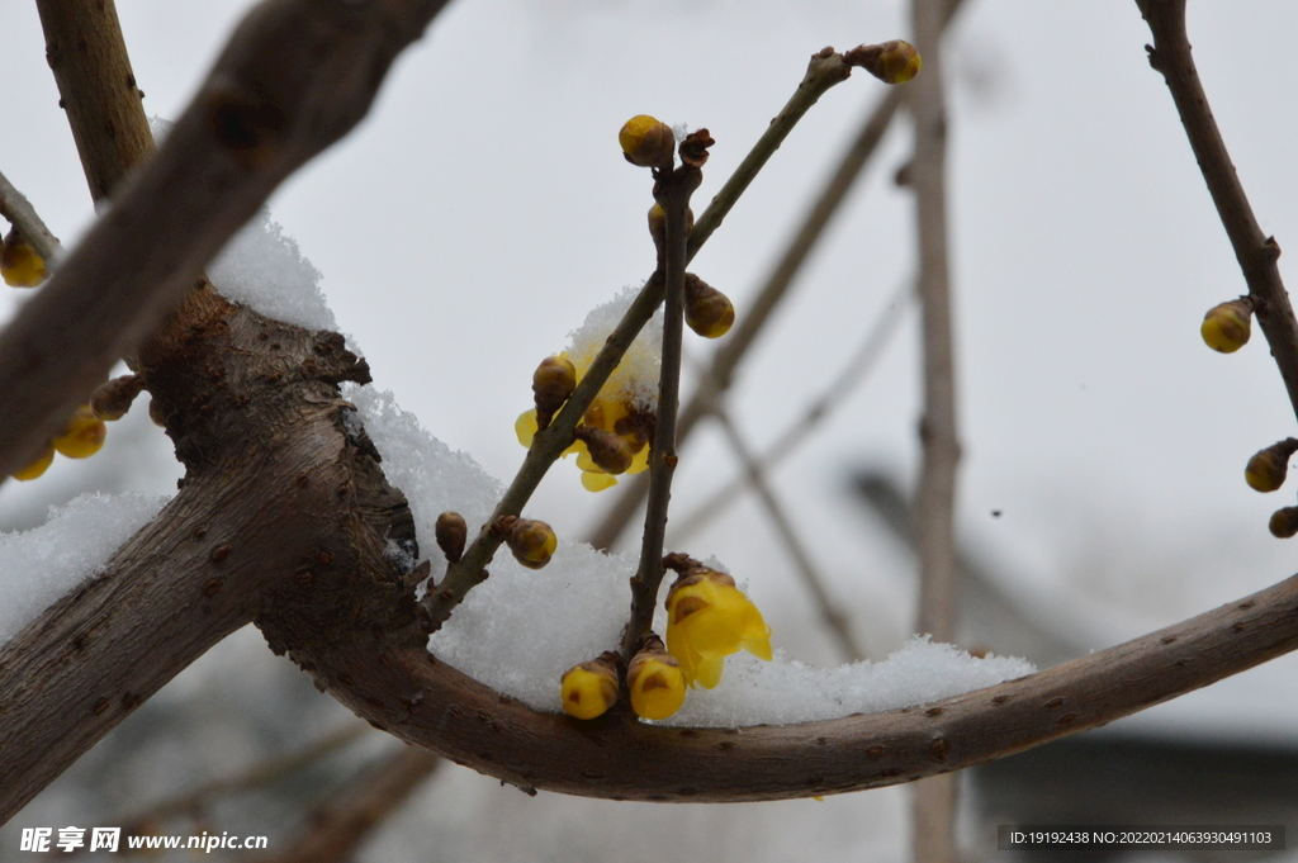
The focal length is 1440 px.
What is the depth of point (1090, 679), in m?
0.237
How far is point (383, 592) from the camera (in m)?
0.239
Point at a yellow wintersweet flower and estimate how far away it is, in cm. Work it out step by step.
Location: (711, 625)
Edges: (696, 564), (719, 682)
Apparent size = sqrt((719 - 696)**2 + (682 - 564)**2) = 120 px
Real size ~ 1.9 cm
Depth = focal length * real size / apparent size = 1440 * 1.9 / 120 = 22.8 cm
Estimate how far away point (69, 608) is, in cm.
22.2
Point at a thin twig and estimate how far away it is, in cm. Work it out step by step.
Location: (619, 344)
Edges: (425, 621), (829, 56)
Apparent size = sqrt((829 - 425)**2 + (621 - 56)**2) = 695 px
Real size ~ 10.9 cm
Depth = focal length * real size / apparent size = 1440 * 10.9 / 695 = 22.6 cm
